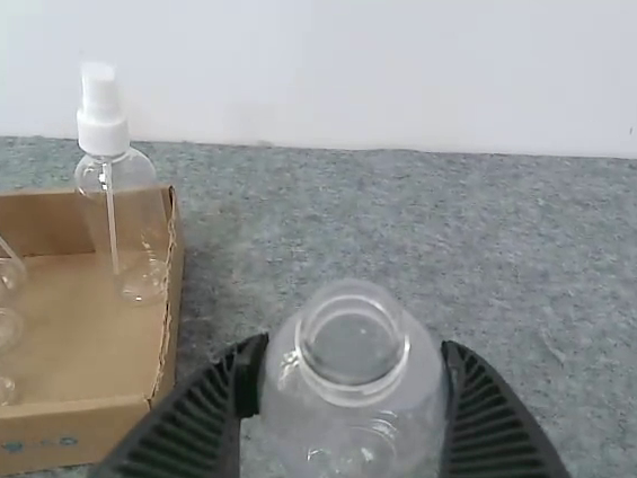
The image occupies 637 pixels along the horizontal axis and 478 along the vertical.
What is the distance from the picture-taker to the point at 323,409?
11.3cm

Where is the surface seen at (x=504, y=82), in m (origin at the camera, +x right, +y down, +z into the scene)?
(0.175, -0.147, 0.475)

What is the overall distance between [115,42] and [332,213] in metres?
0.243

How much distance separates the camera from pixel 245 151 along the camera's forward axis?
1.649 ft

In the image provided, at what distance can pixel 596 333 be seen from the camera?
0.356 metres

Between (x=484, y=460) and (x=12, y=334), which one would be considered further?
(x=12, y=334)

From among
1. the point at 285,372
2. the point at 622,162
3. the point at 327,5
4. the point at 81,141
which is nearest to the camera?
the point at 285,372

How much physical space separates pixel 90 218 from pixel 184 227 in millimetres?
115

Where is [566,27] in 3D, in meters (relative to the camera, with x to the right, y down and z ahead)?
(0.216, -0.184, 0.439)

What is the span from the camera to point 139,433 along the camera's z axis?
9.1 centimetres

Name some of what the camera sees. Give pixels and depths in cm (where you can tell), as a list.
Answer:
- open-necked clear bottle (353, 395)
- box (73, 428): 24.8 cm

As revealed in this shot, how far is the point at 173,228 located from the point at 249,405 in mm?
233

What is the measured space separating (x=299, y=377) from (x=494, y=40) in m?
0.423

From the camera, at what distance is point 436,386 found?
0.115m

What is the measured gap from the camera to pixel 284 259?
1.284ft

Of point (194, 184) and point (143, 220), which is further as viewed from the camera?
point (194, 184)

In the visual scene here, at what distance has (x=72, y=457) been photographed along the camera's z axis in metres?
0.269

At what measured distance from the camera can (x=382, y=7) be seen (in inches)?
16.90
